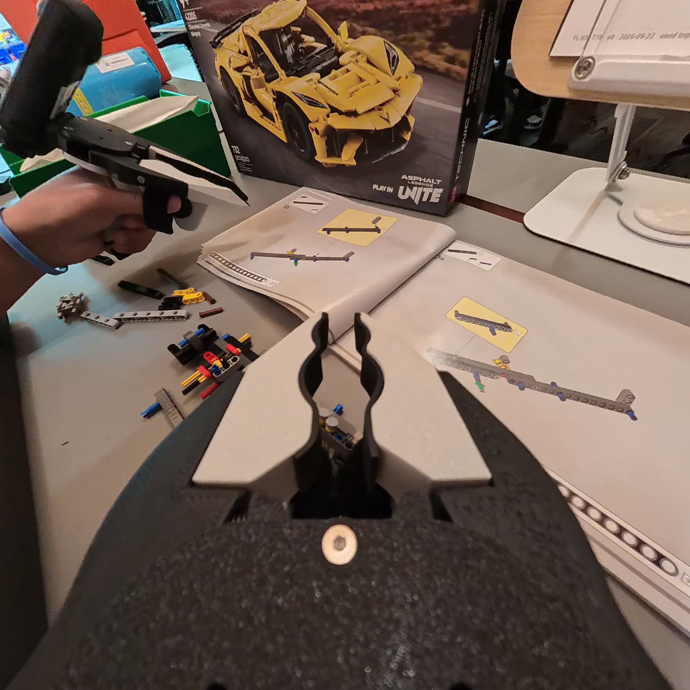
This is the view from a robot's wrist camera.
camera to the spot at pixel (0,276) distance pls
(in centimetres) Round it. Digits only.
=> 27
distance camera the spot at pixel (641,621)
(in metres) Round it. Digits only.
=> 0.14
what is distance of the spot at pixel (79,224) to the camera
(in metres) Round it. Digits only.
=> 0.28
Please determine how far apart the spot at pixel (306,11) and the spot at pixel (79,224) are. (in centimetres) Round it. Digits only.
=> 30
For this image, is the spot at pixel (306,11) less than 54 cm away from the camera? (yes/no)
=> yes
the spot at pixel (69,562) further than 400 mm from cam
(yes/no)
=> no
